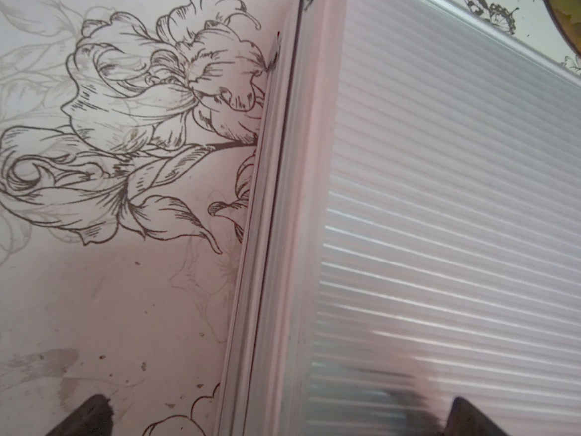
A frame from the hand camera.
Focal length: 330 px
Is the surface at x=9, y=22 nearer than 0.08 m to the camera or not? (Y/N)
=> N.
How far is the surface at x=62, y=16 beyond the surface at x=314, y=27 as seen from the camera in m?
=> Approx. 0.026 m.
What's the distance between the surface at x=111, y=233 and the surface at x=531, y=27 in m?
=> Approx. 0.344 m.
Compute the depth of the surface at x=411, y=195 in camera coordinates. Use m.
=> Approx. 0.112 m.
distance the surface at x=9, y=22 and the surface at x=507, y=258
Use m.
=> Approx. 0.210 m.
How much distance separates the camera from the surface at x=507, y=258 in m?
=> Approx. 0.124 m.
What distance is the surface at x=111, y=233 from the camera at in m?
=> Approx. 0.129 m.
